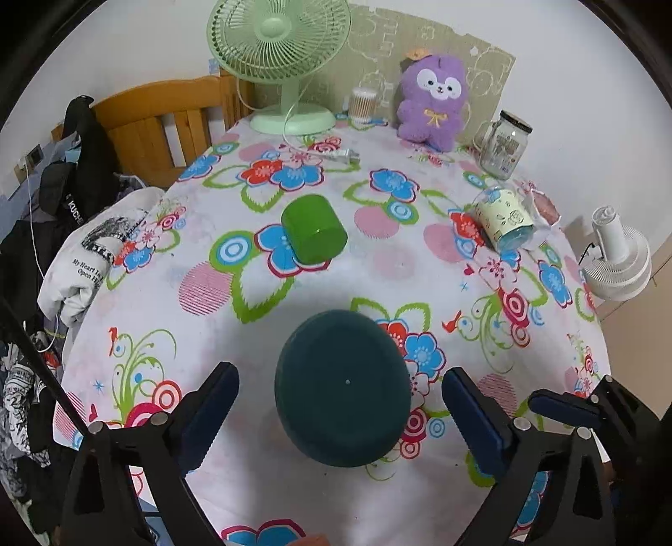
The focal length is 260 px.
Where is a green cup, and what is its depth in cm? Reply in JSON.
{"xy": [313, 233], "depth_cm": 21.1}
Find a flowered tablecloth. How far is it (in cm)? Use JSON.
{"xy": [269, 336], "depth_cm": 20.5}
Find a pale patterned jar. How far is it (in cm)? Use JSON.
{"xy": [504, 221], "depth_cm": 25.7}
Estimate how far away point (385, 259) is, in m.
0.261
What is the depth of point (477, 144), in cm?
48.1
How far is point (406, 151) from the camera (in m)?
0.410
